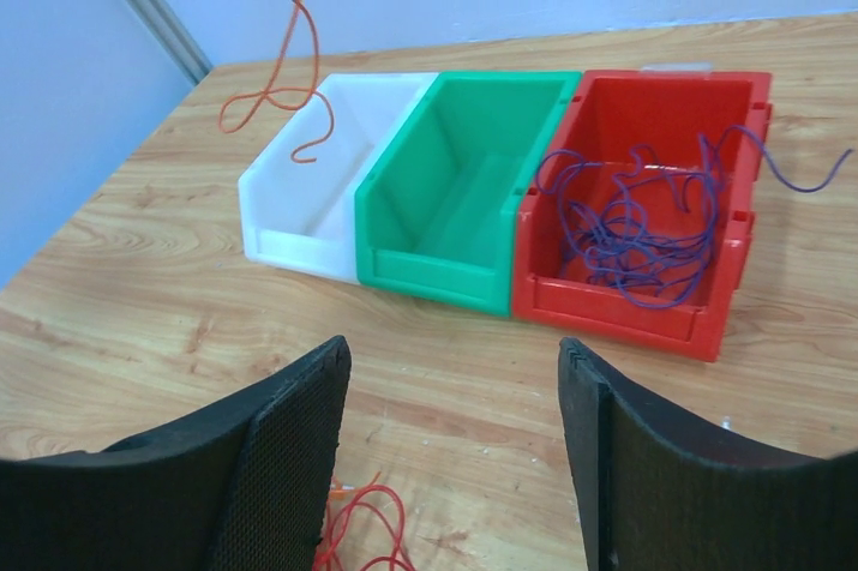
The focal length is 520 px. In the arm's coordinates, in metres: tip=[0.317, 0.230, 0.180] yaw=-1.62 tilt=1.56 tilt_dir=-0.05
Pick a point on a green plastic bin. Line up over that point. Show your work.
Green plastic bin: pixel (447, 182)
Going straight down, the gripper lands at: (550, 515)
Error right in the image ~ -0.060 m
Error up in the image ~ 0.266 m
Image right, in the arm's axes = (cos(yaw), sin(yaw)) = (cos(-1.62), sin(-1.62)) = (-0.049, -0.999)
Image up, in the arm's axes = (-sin(yaw), cos(yaw)) = (0.999, -0.049)
Move = error right * image right + error up * image up = -0.060 * (-0.049, -0.999) + 0.266 * (0.999, -0.049) = (0.269, 0.047) m
Target = tip + move = (0.317, 0.230) + (0.269, 0.047) = (0.586, 0.277) m
Length of the move = sqrt(0.269**2 + 0.047**2) = 0.273 m
Already lined up (within 0.02 m)? 0.273 >= 0.02, so no
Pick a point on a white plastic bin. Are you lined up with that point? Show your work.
White plastic bin: pixel (294, 194)
Going straight down, the gripper lands at: (550, 515)
Error right in the image ~ -0.193 m
Error up in the image ~ 0.268 m
Image right, in the arm's axes = (cos(yaw), sin(yaw)) = (cos(-1.62), sin(-1.62)) = (-0.049, -0.999)
Image up, in the arm's axes = (-sin(yaw), cos(yaw)) = (0.999, -0.049)
Move = error right * image right + error up * image up = -0.193 * (-0.049, -0.999) + 0.268 * (0.999, -0.049) = (0.277, 0.180) m
Target = tip + move = (0.317, 0.230) + (0.277, 0.180) = (0.594, 0.410) m
Length of the move = sqrt(0.277**2 + 0.180**2) = 0.330 m
Lined up (within 0.02 m)? 0.330 >= 0.02, so no
